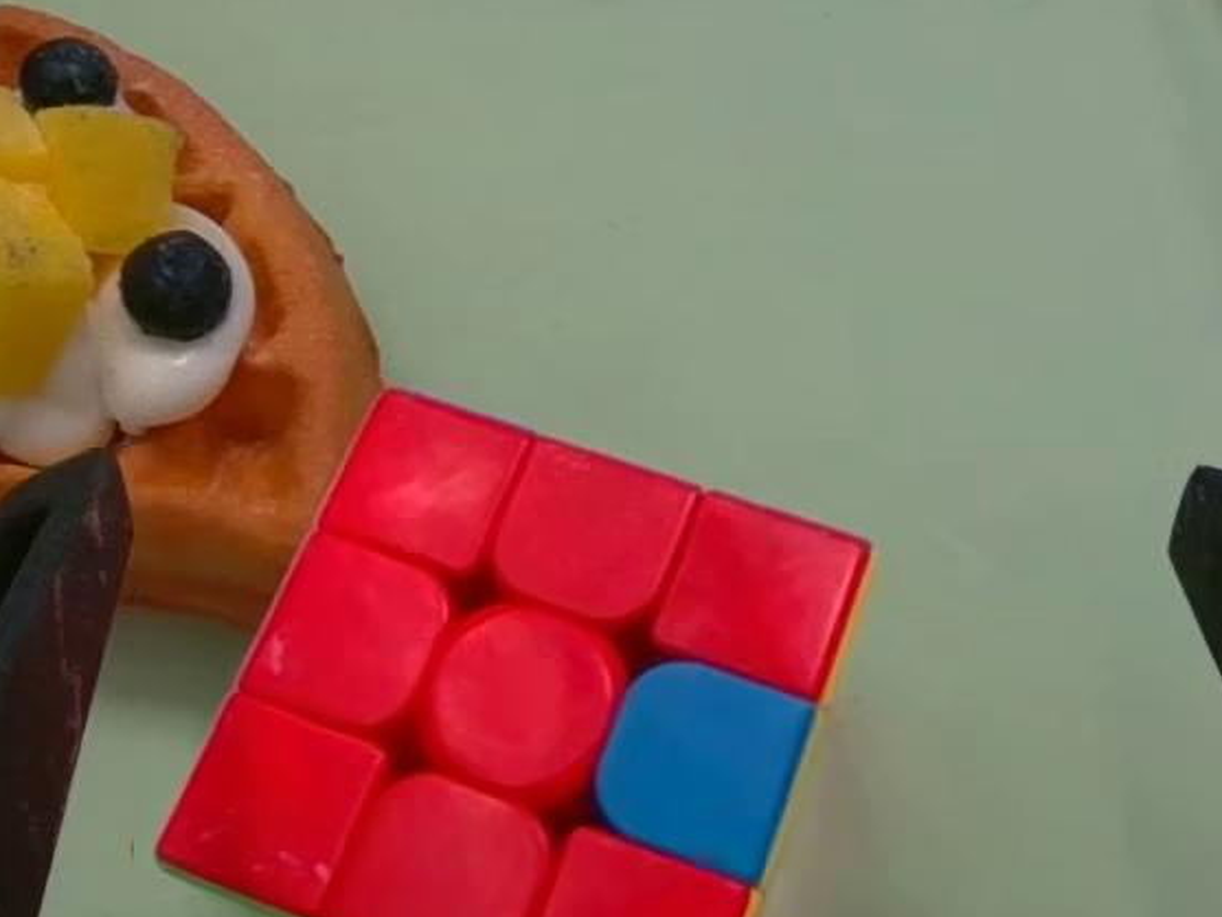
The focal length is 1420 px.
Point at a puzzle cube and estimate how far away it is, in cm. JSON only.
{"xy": [523, 736], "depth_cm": 13.8}
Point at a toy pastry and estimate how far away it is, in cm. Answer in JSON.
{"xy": [73, 319], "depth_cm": 17.0}
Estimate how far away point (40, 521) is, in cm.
10.9
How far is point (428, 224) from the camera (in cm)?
23.4
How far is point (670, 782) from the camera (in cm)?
13.5
